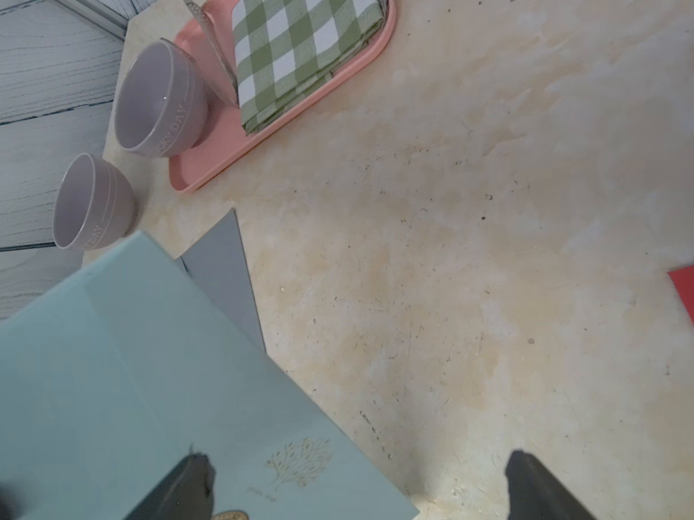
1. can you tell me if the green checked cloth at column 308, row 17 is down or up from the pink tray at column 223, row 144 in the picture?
up
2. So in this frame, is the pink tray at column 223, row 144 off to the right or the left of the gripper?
left
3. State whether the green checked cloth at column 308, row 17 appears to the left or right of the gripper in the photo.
left
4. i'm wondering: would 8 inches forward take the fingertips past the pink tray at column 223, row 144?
No.
